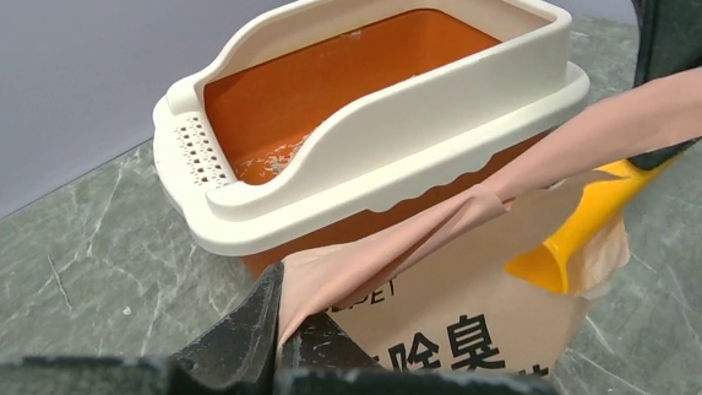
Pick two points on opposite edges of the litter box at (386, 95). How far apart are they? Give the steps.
True span ≈ 37.1 cm
Edges: (162, 185), (570, 22)
Span in pixels = sqrt((570 - 162)^2 + (185 - 22)^2) = 439 px
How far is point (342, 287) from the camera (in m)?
0.118
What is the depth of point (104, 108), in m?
0.666
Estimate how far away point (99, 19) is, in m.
0.608
